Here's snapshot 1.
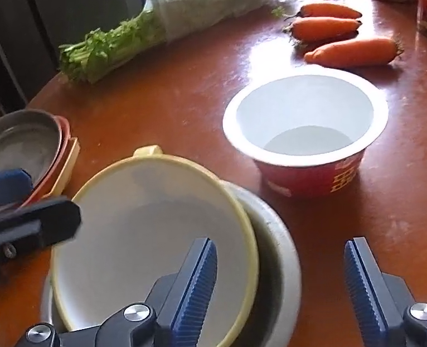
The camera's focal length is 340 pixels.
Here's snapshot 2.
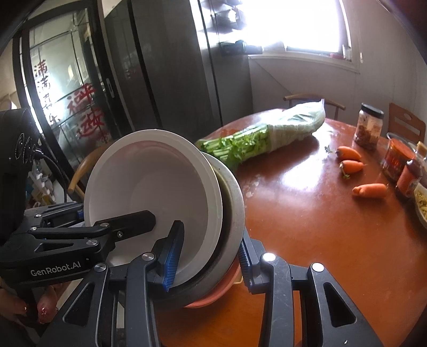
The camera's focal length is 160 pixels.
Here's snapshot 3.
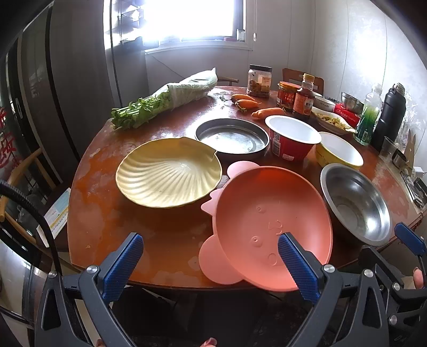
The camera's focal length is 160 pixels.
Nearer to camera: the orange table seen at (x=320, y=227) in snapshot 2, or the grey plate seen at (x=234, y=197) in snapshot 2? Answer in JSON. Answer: {"value": "grey plate"}
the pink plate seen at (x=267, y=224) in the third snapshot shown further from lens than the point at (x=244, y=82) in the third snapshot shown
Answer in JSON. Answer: {"value": false}
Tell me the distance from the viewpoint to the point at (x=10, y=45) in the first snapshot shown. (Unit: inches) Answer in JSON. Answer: {"value_in": 52.5}
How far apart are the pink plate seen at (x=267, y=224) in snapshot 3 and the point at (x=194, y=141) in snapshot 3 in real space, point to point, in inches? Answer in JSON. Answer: {"value_in": 6.6}
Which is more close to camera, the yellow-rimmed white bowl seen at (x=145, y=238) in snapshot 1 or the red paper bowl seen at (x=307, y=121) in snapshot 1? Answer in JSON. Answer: {"value": "yellow-rimmed white bowl"}
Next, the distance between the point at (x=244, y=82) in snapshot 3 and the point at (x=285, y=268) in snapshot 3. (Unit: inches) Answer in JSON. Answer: {"value_in": 60.5}
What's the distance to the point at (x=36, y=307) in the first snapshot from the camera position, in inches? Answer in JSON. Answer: {"value_in": 8.9}
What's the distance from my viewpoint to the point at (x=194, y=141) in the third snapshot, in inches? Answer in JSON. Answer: {"value_in": 10.0}
